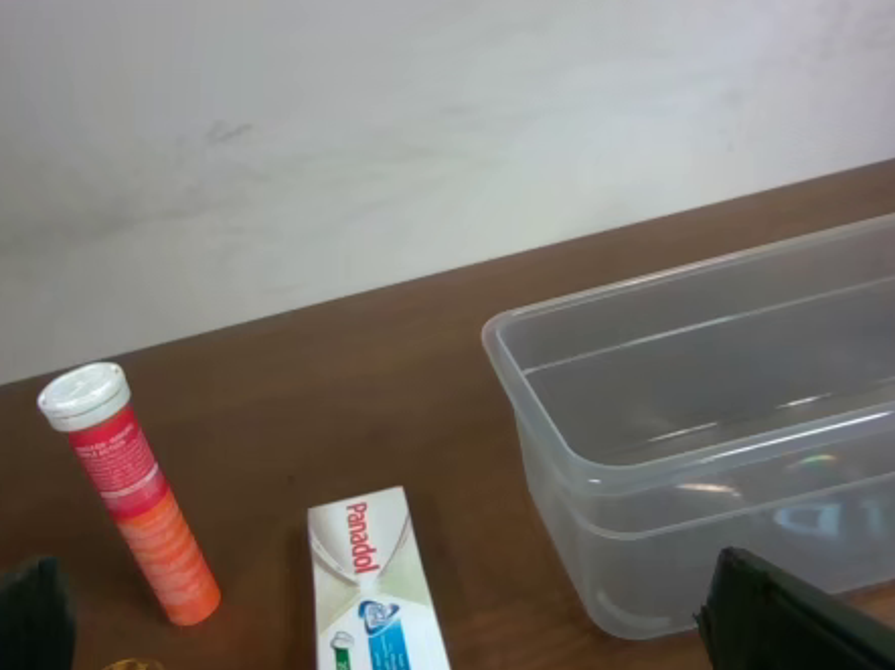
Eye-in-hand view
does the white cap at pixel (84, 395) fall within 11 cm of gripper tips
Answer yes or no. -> No
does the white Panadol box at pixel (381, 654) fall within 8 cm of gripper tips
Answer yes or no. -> No
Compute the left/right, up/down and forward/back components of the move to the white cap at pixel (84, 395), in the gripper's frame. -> Left: 11.9 cm; down: 5.3 cm; forward: 15.0 cm
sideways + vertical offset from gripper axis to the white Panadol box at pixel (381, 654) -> Left: 0.4 cm; down: 14.5 cm
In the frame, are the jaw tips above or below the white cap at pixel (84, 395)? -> Below
